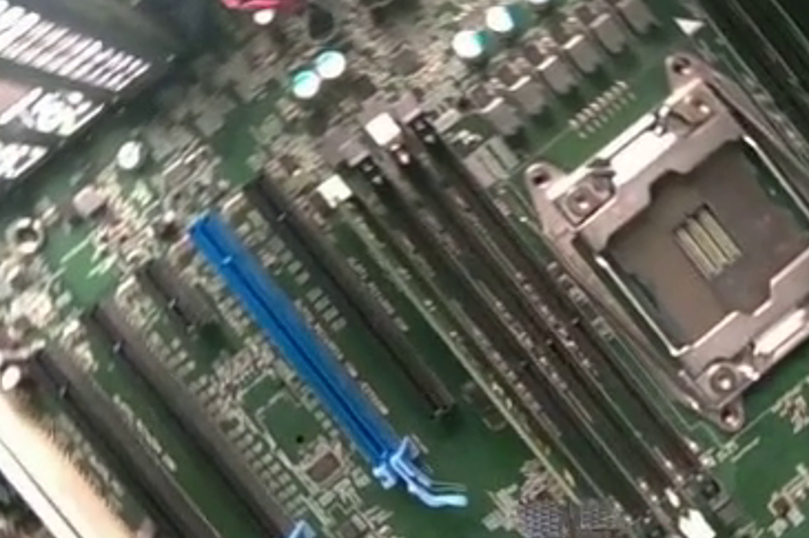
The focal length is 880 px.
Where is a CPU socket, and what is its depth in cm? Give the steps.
Position in the image: (699, 246)
Edge pixels: (622, 135), (799, 345)
Apparent size = √((799 - 622)² + (345 - 135)²) = 275 px
Physical size ≈ 8.5 cm
Distance = focal length × physical size / apparent size = 880 × 8.5 / 275 = 27.2 cm
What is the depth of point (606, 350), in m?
0.265
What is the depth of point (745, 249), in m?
0.270
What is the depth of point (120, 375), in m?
0.263
